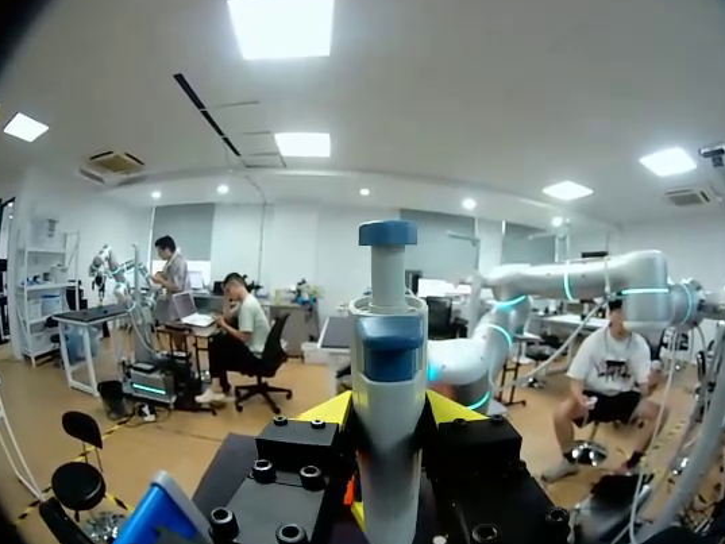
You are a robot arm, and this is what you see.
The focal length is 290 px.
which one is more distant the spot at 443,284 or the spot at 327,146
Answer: The spot at 443,284
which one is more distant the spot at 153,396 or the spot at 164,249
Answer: The spot at 164,249
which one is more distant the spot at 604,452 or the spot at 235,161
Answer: The spot at 235,161
